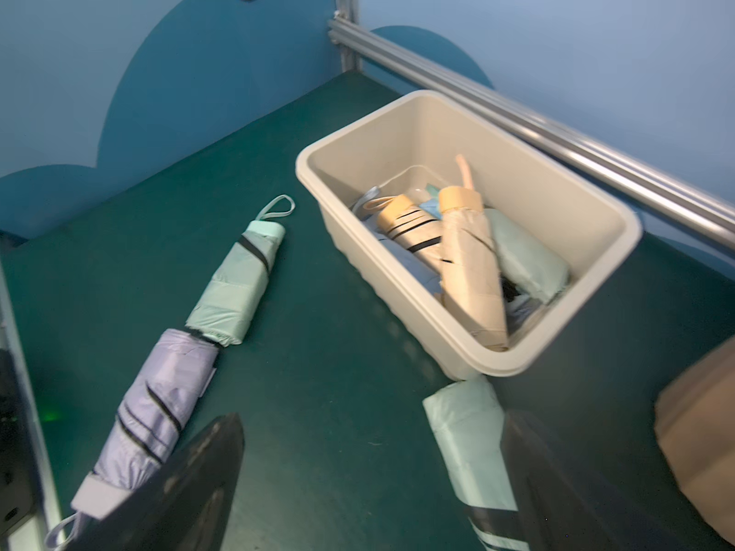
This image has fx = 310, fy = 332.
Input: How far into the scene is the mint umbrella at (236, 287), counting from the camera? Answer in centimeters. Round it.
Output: 39 centimeters, roughly.
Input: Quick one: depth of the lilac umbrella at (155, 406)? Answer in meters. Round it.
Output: 0.31 meters from the camera.
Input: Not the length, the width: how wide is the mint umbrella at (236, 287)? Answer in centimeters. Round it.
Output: 7 centimeters wide.
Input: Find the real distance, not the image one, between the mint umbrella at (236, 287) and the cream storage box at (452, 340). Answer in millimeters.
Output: About 275 millimeters, straight-line.
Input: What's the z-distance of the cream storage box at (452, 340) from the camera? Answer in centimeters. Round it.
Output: Maybe 24 centimeters.
